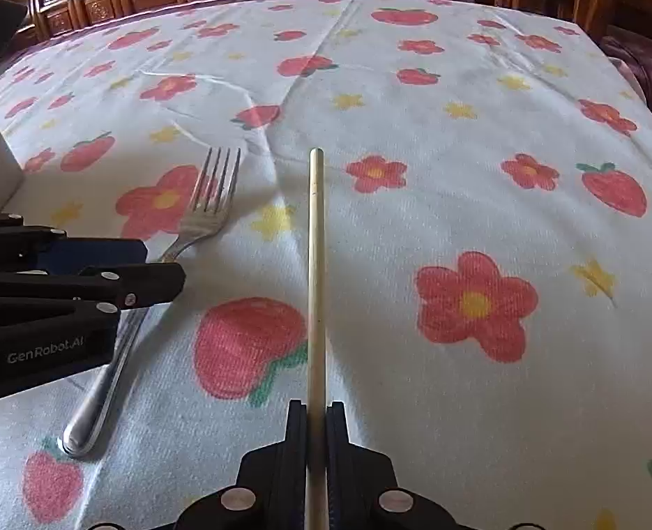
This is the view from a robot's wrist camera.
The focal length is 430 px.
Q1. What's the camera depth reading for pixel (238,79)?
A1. 13.7 in

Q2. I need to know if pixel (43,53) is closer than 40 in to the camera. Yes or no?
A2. yes

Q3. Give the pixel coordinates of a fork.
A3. (207,203)

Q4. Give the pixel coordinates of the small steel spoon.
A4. no small steel spoon in this image

